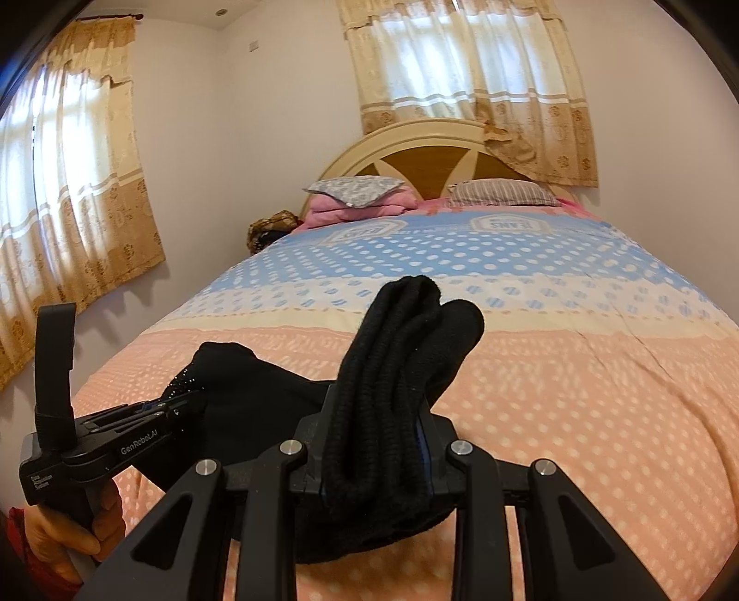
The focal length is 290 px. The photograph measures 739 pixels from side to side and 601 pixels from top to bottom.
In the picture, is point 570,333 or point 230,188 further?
point 230,188

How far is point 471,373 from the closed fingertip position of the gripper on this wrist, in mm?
207

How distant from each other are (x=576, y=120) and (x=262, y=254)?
1.992m

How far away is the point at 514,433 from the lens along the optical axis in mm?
211

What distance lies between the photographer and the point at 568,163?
4.074 feet

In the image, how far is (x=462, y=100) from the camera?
1.306m

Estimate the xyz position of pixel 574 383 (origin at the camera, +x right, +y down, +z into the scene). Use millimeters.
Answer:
(220, 69, 245)

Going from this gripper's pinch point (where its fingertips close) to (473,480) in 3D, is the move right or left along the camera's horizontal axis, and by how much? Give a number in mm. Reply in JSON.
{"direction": "right", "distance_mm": 25}

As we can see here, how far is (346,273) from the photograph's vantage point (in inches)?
27.08

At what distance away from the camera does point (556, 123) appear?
44.82 inches

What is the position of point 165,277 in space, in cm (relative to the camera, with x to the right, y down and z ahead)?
(-127.0, -25.7, 140.5)

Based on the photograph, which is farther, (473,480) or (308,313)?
(308,313)

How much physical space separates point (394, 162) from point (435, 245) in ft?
3.766

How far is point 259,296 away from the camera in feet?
2.185

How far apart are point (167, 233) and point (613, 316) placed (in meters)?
2.050

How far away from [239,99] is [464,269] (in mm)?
2374

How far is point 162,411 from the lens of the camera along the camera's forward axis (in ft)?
0.527

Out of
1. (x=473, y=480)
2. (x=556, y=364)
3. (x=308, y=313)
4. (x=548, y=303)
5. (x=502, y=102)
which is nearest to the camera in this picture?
(x=473, y=480)

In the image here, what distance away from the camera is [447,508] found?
6.5cm

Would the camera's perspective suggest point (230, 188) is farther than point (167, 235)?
Yes

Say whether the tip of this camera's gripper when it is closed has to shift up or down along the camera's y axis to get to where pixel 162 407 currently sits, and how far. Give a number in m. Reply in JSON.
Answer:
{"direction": "down", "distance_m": 0.031}

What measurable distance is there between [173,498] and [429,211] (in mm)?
1420

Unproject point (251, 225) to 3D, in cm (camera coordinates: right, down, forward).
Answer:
(-81.3, -63.3, 174.2)

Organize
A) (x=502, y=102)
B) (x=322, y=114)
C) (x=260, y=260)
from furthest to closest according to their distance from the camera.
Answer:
(x=322, y=114), (x=502, y=102), (x=260, y=260)

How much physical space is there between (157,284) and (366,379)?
1811 millimetres

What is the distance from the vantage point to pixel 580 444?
17.9 centimetres

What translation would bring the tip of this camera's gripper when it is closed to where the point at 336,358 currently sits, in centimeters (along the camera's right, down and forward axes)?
(-5.0, 1.9, 26.2)
